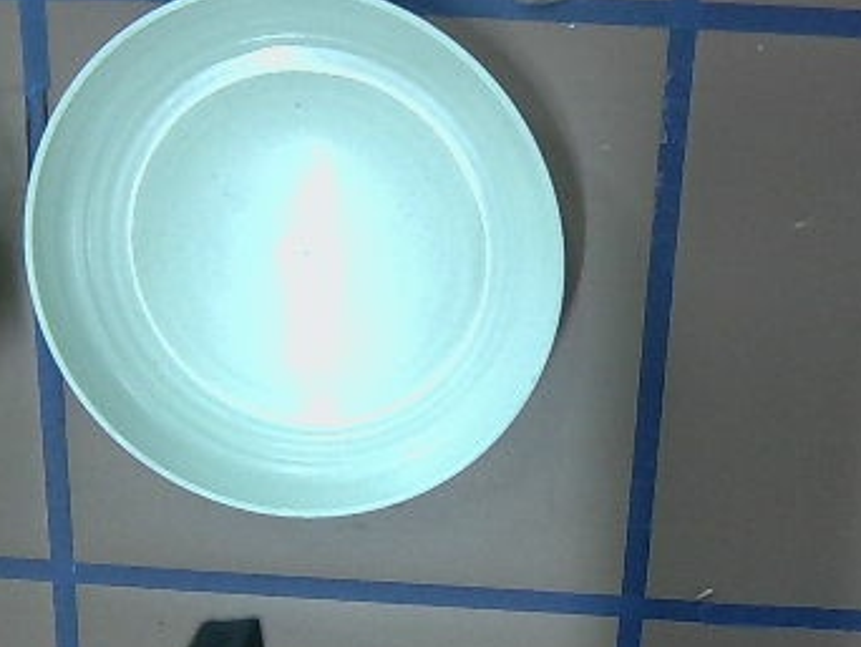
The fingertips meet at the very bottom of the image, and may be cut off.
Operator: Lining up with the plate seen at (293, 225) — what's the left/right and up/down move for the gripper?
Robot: 0.110 m left / 0.027 m up
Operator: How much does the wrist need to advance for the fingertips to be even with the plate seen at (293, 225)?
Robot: 0.297 m
